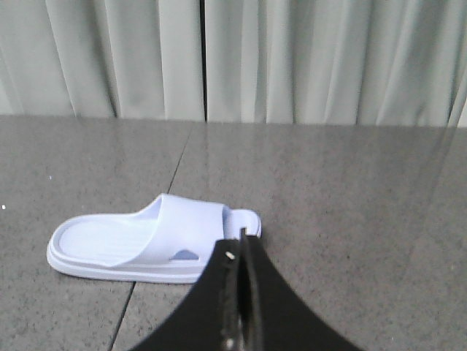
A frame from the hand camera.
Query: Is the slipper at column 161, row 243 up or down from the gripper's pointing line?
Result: down
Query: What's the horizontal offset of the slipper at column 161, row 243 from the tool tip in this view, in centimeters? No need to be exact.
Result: 8 left
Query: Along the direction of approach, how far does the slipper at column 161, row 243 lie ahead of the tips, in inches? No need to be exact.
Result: 9
